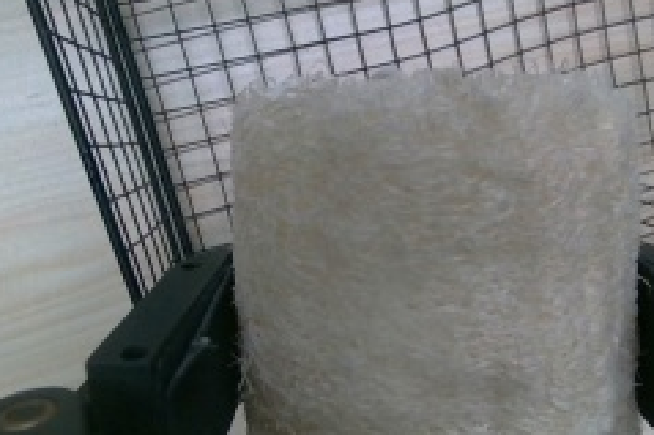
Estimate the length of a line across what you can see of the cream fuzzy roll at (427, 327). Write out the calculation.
Actual size ≈ 5.6 cm
Opposite edges: (245, 334), (634, 321)
Size in pixels = sqrt((634 - 245)^2 + (334 - 321)^2) = 389 px
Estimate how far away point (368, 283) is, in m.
0.076
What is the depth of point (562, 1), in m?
0.241
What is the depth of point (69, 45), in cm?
20.4
